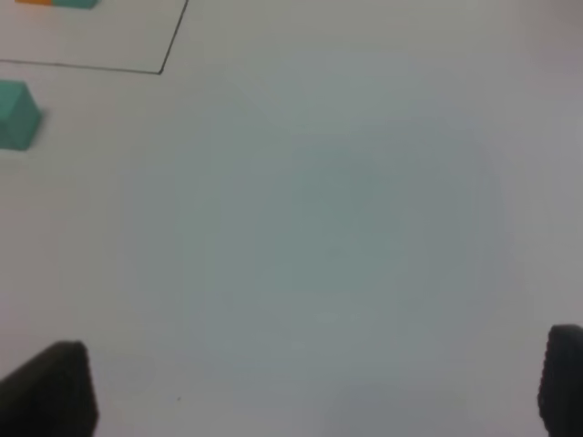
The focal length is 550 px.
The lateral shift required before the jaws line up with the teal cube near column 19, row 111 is 21.2 cm to the left.
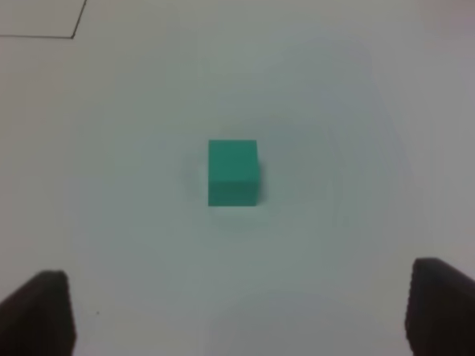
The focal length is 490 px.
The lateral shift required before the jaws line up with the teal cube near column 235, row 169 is 1.8 cm to the right.
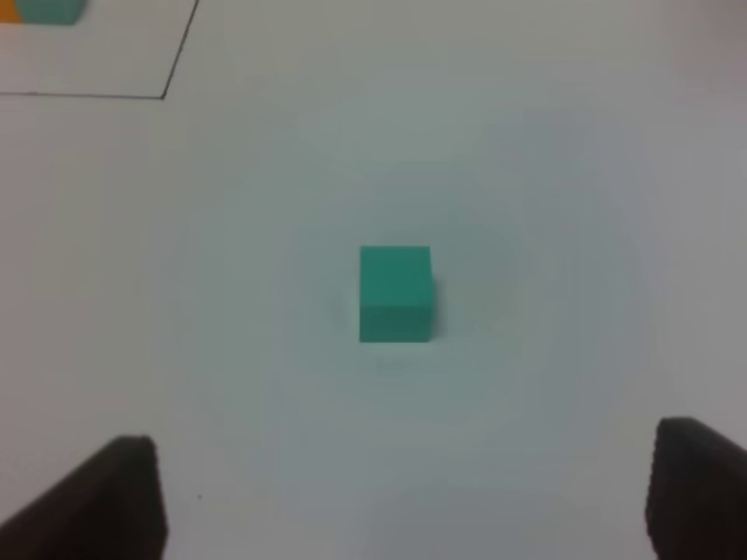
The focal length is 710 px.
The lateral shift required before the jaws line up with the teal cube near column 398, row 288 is 1.8 cm to the right.
